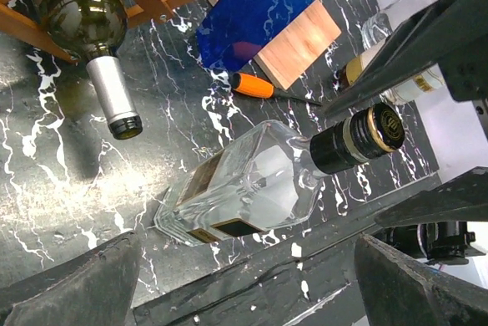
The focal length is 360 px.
- Along the approach vector, what's the offset from the TCP to the bottle @ (247, 195)?
[a] 8.6 cm
[b] 12.6 cm
- a
- How far must I push the gripper forward so the fingertips line up with the orange-handled screwdriver @ (249, 86)?
[a] 126.3 cm
[b] 18.7 cm
[c] 66.8 cm
[d] 35.3 cm
- d
